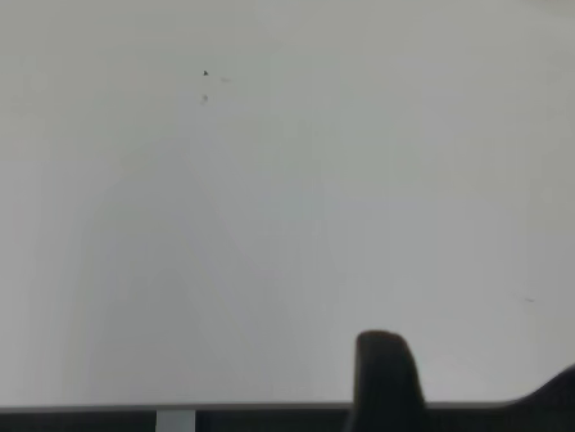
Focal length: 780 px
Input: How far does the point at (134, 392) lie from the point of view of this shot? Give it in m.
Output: approx. 0.463 metres
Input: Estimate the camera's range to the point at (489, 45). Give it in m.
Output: approx. 0.573 metres
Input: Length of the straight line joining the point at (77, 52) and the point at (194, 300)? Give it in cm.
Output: approx. 20.9 centimetres
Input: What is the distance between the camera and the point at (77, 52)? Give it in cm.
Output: approx. 56.4 centimetres
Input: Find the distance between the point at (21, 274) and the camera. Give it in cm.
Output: approx. 49.2 centimetres
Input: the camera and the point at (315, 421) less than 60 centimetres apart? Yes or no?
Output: no
